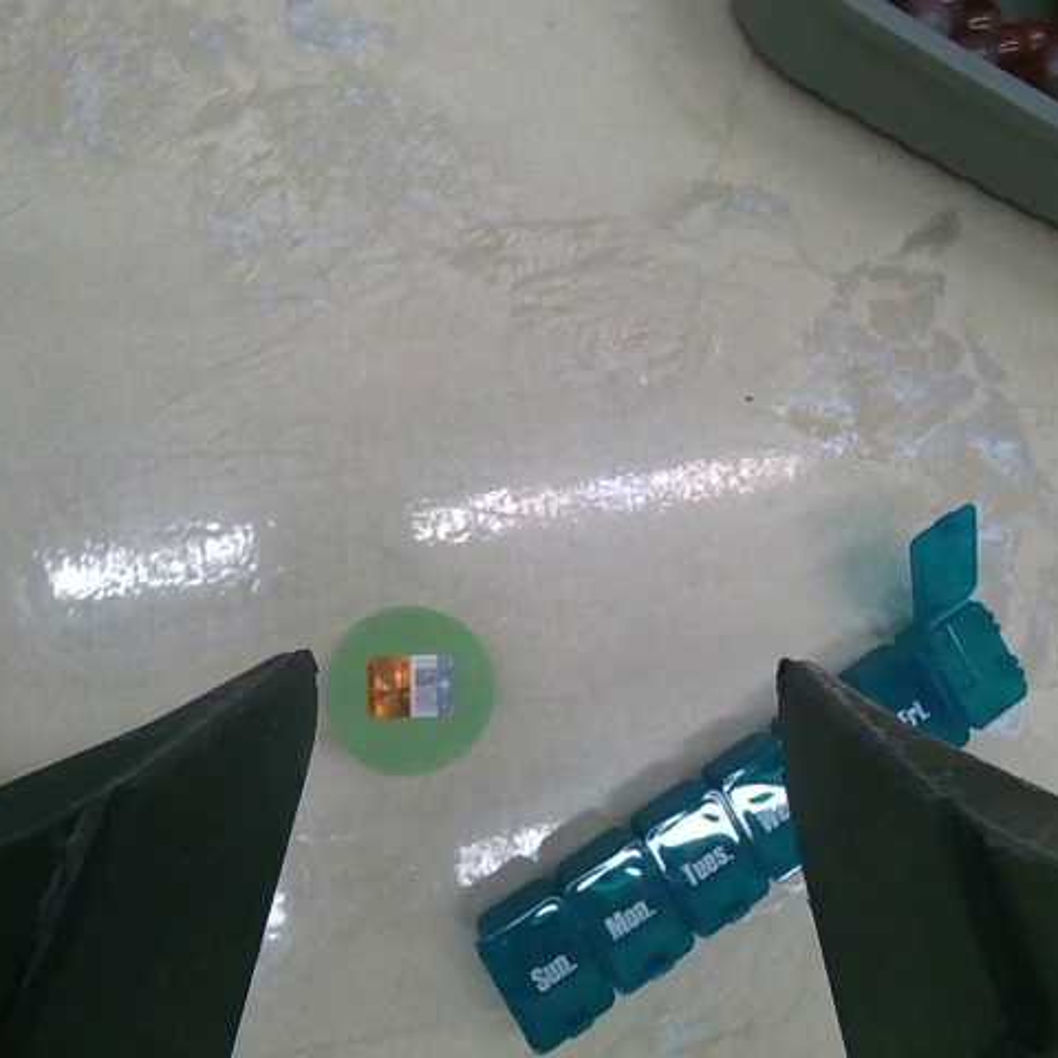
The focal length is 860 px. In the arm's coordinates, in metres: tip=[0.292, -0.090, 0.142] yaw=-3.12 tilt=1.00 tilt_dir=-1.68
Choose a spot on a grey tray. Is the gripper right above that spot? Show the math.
Grey tray: pixel (854, 54)
Going straight down, the gripper lands at: (483, 669)
Gap right in the picture ≈ 0.116 m
Gap up in the picture ≈ 0.203 m
Picture right, in the arm's axes = (cos(yaw), sin(yaw)) = (cos(-3.12), sin(-3.12)) = (-1.000, -0.022)
Picture up, in the arm's axes = (-sin(yaw), cos(yaw)) = (0.022, -1.000)
Move = gap right × picture right + gap up × picture up = 0.116 × (-1.000, -0.022) + 0.203 × (0.022, -1.000) = (-0.112, -0.206) m
Goal = tip + move = (0.292, -0.090) + (-0.112, -0.206) = (0.180, -0.296) m
Distance to move = √((-0.112)² + (-0.206)²) = 0.234 m
Lined up (within 0.02 m)? 0.234 ≥ 0.02, so no
